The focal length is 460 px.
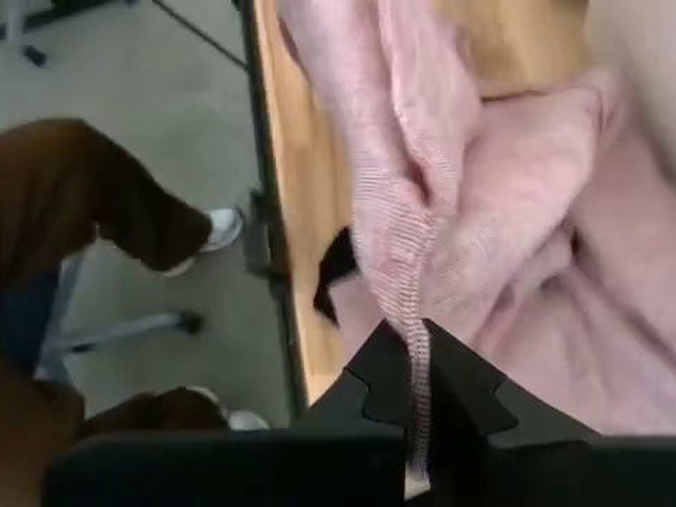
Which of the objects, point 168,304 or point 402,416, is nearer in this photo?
point 402,416

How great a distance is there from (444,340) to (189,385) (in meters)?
1.269

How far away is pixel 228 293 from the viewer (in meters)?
1.270

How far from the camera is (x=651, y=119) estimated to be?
0.326 m

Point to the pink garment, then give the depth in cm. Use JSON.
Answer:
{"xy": [402, 303], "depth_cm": 9.3}

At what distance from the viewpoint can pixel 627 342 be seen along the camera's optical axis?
0.277 m

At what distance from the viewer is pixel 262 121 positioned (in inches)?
20.47

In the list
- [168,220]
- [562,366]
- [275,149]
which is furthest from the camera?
[168,220]

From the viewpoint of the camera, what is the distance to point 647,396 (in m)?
0.266

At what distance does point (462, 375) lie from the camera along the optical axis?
7.3 cm

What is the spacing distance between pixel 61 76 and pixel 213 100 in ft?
2.023

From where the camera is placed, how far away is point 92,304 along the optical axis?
4.544ft

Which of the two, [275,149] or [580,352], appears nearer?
[580,352]

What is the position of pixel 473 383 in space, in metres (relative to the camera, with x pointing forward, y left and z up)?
(0.069, -0.021, -0.020)

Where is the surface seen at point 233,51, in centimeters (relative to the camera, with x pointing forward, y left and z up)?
(144.3, 32.5, 62.9)

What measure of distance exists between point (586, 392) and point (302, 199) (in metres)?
0.318

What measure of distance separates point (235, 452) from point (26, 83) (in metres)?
2.048

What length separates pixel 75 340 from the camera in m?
1.186
